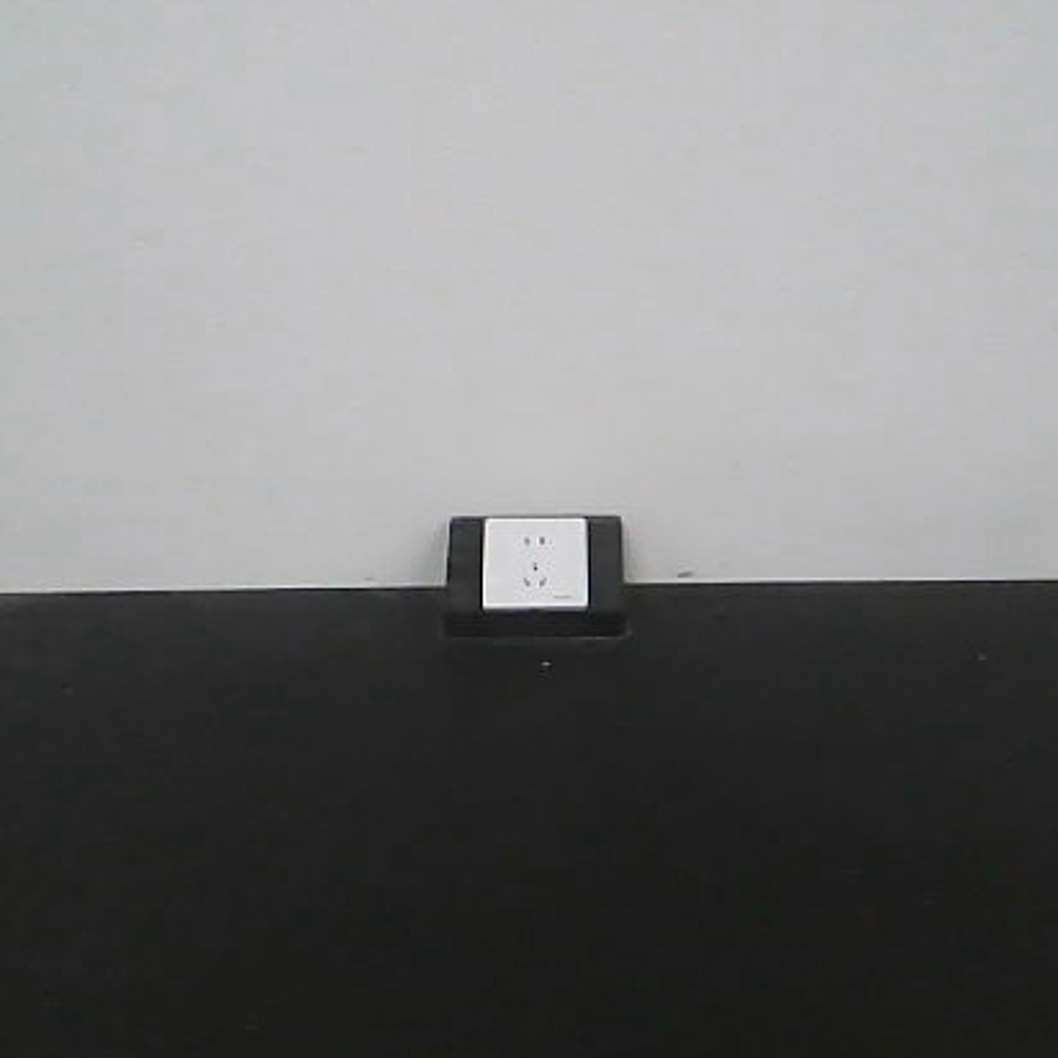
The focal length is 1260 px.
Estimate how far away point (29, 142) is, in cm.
94.5
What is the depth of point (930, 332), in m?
1.024
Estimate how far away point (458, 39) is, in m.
0.922
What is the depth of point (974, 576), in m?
1.114
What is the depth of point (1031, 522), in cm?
110.7
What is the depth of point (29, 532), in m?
1.084
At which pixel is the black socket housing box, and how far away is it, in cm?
(543, 576), 103.5 cm
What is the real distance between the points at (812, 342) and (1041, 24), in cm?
28.6
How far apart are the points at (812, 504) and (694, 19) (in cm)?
40.2
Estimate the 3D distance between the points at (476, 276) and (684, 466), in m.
0.234
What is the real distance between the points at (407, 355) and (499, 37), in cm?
25.3
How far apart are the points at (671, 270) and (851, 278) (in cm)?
14.4
